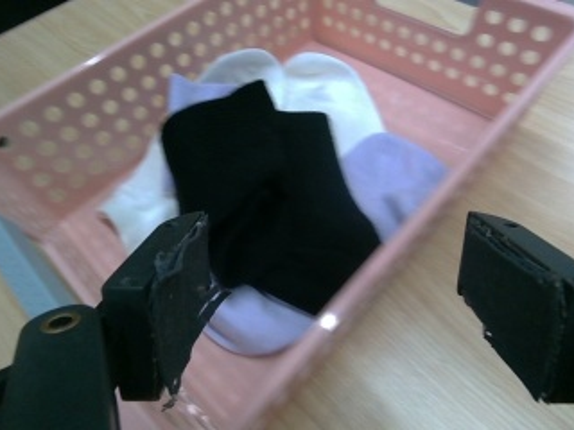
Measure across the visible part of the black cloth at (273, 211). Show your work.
Actual size ≈ 13.5 cm
Edge pixels: (225, 99), (317, 311)
Size in pixels = √((317 − 225)² + (311 − 99)²) = 231 px
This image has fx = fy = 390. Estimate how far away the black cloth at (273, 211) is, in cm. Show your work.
Distance = focal length × actual size / size in pixels = 390 × 13.5 / 231 = 22.8 cm
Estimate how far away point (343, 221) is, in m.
0.223
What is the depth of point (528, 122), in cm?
28.0
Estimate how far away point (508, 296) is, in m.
0.081
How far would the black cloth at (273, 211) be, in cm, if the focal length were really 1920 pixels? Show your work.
Distance = focal length × actual size / size in pixels = 1920 × 13.5 / 231 = 112.2 cm
